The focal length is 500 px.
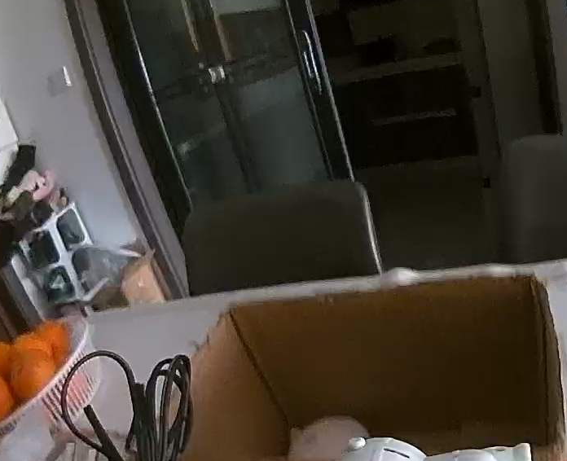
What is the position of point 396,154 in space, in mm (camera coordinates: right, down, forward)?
(752, -543, 3429)

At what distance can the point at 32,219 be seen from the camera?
186.1cm

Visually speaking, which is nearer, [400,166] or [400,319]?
[400,319]

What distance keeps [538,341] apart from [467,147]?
3125 millimetres

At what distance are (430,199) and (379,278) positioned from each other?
7.392 ft

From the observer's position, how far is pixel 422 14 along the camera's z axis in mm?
2995

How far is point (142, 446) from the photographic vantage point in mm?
157

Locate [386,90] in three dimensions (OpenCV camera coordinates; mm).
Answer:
(632, -961, 3273)

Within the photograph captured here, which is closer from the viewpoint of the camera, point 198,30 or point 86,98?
point 198,30

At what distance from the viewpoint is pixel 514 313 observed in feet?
0.998

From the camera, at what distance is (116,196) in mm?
1942

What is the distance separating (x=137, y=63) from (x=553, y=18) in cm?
137.3

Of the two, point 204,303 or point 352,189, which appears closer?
point 352,189

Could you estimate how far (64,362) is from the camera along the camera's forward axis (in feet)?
2.066

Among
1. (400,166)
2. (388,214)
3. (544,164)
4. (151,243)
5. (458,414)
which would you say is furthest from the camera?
(400,166)

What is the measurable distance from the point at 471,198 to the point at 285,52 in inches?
60.64

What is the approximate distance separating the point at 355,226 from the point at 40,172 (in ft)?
5.885

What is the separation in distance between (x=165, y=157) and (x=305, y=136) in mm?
567

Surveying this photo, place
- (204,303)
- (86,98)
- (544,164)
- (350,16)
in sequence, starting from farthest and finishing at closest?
(350,16)
(86,98)
(204,303)
(544,164)

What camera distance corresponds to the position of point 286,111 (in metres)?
1.658

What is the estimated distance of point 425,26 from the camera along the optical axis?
301.8 centimetres

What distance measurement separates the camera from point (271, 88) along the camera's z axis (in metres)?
1.646

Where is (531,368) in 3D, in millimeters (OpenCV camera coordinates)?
(176, 95, 316)
